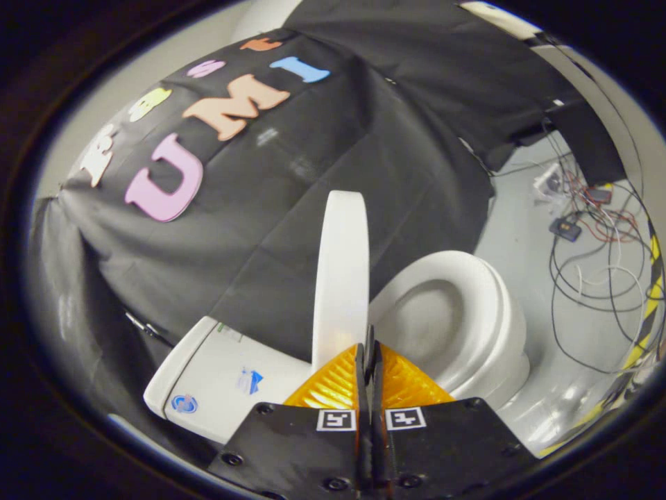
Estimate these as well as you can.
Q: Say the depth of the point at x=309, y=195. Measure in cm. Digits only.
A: 72.4
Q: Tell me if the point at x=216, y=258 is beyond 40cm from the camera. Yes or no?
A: Yes.
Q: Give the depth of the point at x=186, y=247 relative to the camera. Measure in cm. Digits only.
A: 63.0
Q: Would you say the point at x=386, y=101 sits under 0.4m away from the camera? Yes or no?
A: No.
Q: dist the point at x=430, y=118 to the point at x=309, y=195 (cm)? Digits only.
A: 73.5
